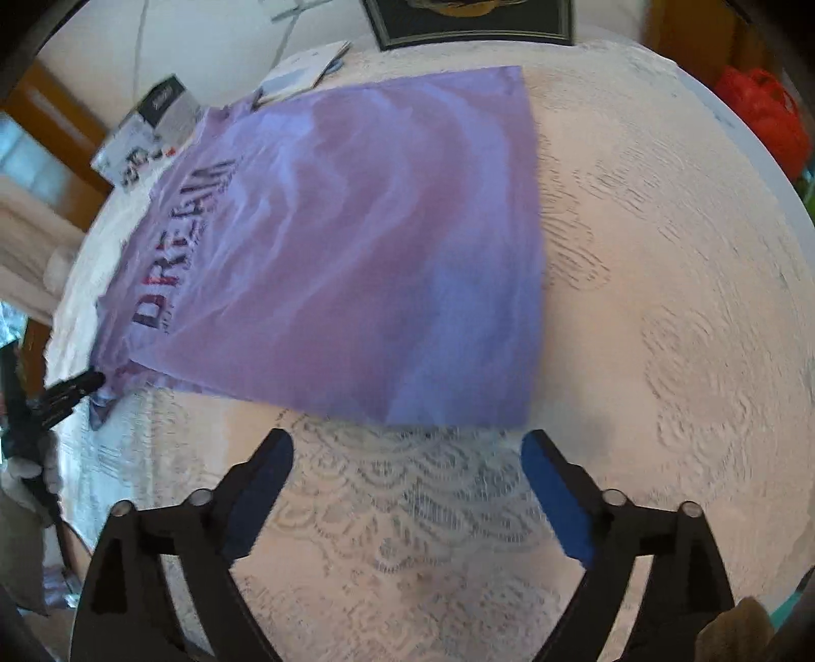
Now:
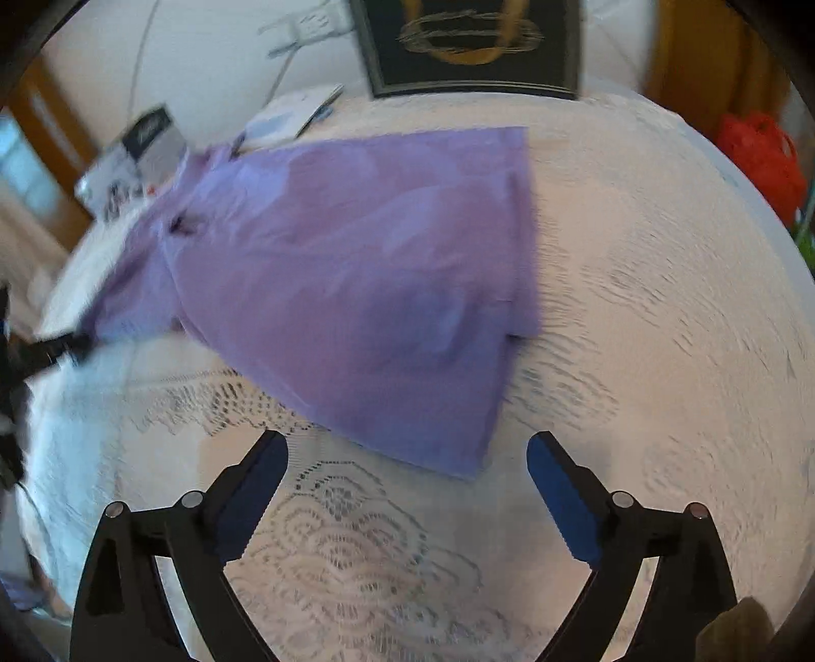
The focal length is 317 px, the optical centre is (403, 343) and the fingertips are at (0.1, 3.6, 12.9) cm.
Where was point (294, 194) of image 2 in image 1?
[318, 130]
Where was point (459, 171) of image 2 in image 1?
[464, 104]
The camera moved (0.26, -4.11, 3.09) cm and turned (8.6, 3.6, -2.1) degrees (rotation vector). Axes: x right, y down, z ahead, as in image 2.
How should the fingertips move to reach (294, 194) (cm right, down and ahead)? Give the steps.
Same point in image 1: (318, 130)
Lens distortion: too large to triangulate
Depth by eye: about 25.3 cm
Right of the camera: about -9.9 cm
Down from the camera: about -13.6 cm
Offset = (right, down, depth) - fingertips = (-9.9, -13.6, 25.3) - (0.1, 3.6, 12.9) = (-10.0, -17.2, 12.4) cm
Between the fingers? no
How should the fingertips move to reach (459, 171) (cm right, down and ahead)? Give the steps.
Same point in image 1: (464, 104)
Lens distortion: too large to triangulate
Depth by eye: about 22.7 cm
Right of the camera: about 4.6 cm
Down from the camera: about -14.0 cm
Offset = (right, down, depth) - fingertips = (4.6, -14.0, 22.7) - (0.1, 3.6, 12.9) = (4.5, -17.6, 9.8) cm
Between the fingers? no
